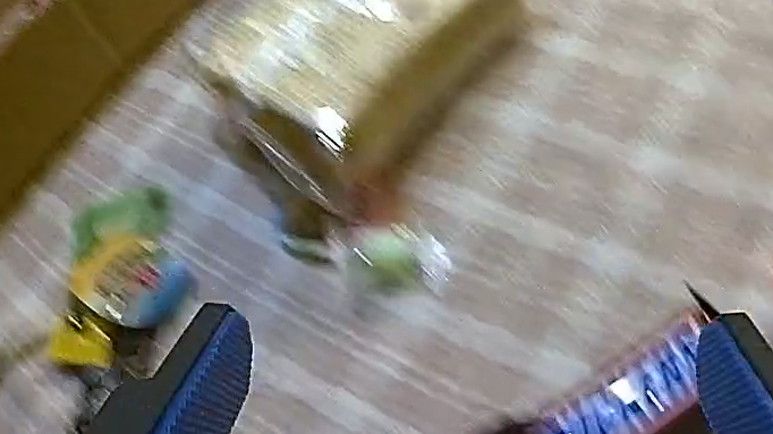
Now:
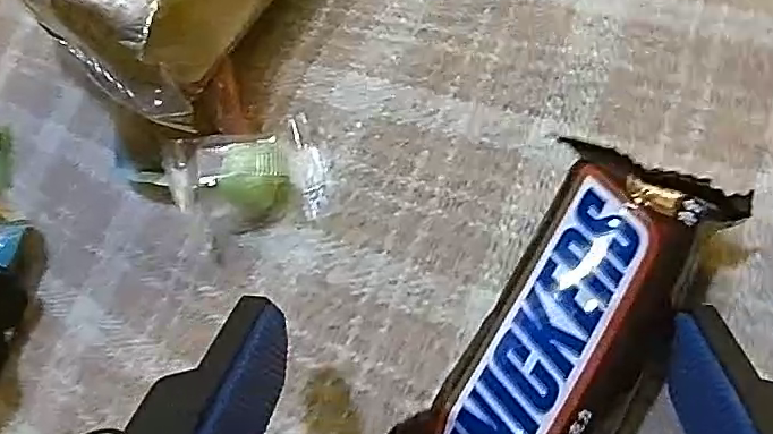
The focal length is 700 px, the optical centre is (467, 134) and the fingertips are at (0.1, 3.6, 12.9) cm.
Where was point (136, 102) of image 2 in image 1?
[317, 195]
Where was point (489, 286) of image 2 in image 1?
[557, 350]
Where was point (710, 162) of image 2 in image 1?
[708, 280]
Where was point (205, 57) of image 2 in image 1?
[368, 167]
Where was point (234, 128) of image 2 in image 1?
[381, 219]
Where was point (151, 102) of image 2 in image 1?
[326, 195]
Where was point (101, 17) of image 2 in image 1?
[300, 130]
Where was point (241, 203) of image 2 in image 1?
[380, 273]
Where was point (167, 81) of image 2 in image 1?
[342, 182]
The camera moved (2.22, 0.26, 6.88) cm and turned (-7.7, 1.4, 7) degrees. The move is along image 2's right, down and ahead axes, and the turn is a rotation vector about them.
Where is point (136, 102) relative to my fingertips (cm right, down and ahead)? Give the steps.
Match in image 1: (317, 195)
Lens distortion: too large to triangulate
Depth ≈ 14.8 cm
Right of the camera ≈ -7.6 cm
Down from the camera ≈ -0.7 cm
From the fingertips = (right, down, depth) − fingertips = (-7.6, -0.7, 14.8) − (0.1, 3.6, 12.9) = (-7.7, -4.3, 1.9) cm
Is that point where the fingertips would close? no
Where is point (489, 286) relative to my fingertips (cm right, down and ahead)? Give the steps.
Match in image 1: (557, 350)
Lens distortion: too large to triangulate
Depth ≈ 13.5 cm
Right of the camera = (x − centre x) × depth ÷ focal length = (489 − 467) × 13.5 ÷ 700 = 0.4 cm
Down from the camera = (y − centre y) × depth ÷ focal length = (286 − 134) × 13.5 ÷ 700 = 2.9 cm
From the fingertips = (right, down, depth) − fingertips = (0.4, 2.9, 13.5) − (0.1, 3.6, 12.9) = (0.3, -0.7, 0.6) cm
Is that point where the fingertips would close? maybe
